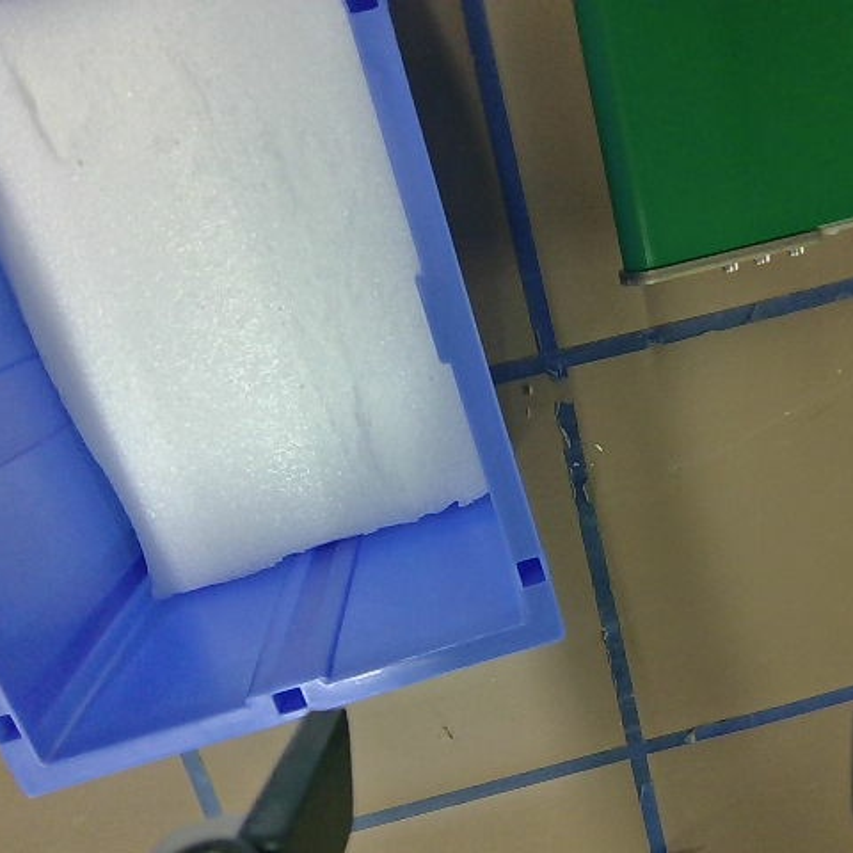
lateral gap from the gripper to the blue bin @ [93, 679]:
left 18.6 centimetres
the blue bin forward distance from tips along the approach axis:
16.0 centimetres
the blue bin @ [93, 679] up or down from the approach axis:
down
